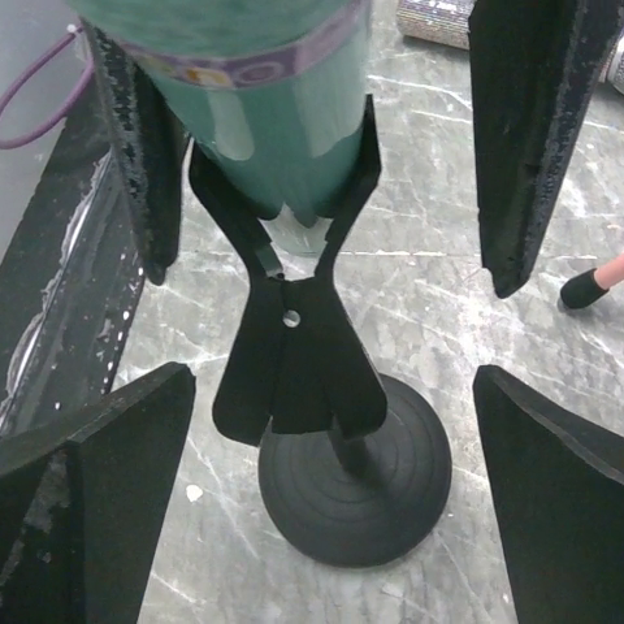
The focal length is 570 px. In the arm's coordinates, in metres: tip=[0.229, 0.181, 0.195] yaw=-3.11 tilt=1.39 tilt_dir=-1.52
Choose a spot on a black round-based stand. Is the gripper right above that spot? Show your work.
Black round-based stand: pixel (354, 494)
Where the gripper would land: (382, 509)
Offset right in the image ≈ -0.016 m
Offset up in the image ≈ 0.009 m
Image right, in the arm's axes = (cos(yaw), sin(yaw)) = (cos(-3.11), sin(-3.11)) = (-1.000, -0.032)
Image up, in the arm's axes = (-sin(yaw), cos(yaw)) = (0.032, -1.000)
Move = offset right × image right + offset up × image up = -0.016 × (-1.000, -0.032) + 0.009 × (0.032, -1.000) = (0.016, -0.008) m
Goal = tip + move = (0.229, 0.181) + (0.016, -0.008) = (0.245, 0.173) m
Length of the move = √(0.016² + (-0.008)²) = 0.018 m
Lined up (within 0.02 m)? 0.018 < 0.02, so yes
